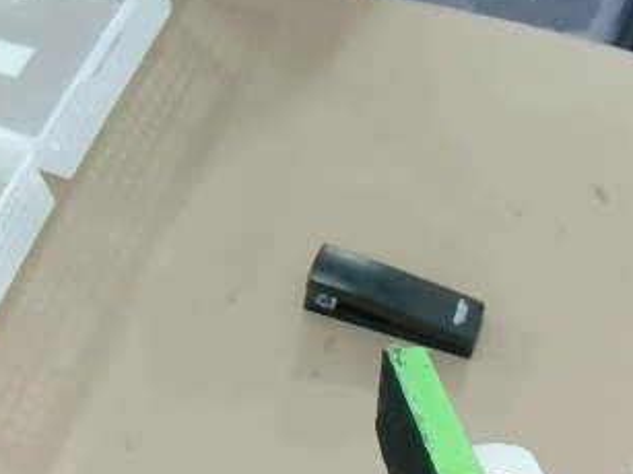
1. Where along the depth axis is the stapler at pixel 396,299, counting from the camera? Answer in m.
Close to 0.46 metres.
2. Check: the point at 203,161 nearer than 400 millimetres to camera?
no
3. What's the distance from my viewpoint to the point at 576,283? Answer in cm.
The point at 576,283 sits about 50 centimetres away.
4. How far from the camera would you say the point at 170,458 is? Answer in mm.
I'd estimate 477 millimetres.
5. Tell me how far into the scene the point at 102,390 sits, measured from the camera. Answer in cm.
The camera is 50 centimetres from the point at 102,390.
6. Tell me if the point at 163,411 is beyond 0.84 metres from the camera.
no
